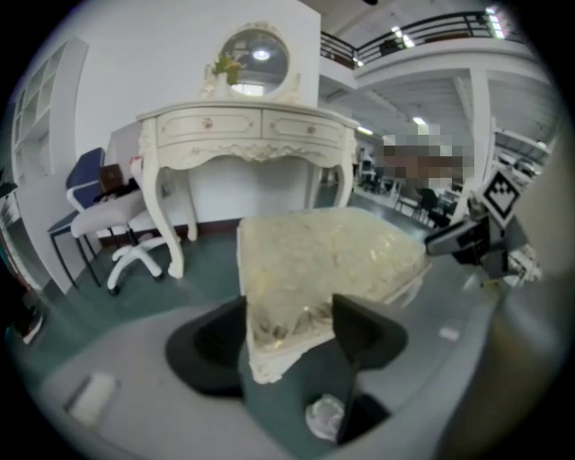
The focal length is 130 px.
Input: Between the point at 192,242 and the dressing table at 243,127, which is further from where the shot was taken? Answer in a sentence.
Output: The point at 192,242 is further.
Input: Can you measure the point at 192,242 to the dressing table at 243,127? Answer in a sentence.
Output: It comes to 0.819 m.
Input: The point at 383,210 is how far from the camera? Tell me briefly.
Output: Roughly 1.913 m.
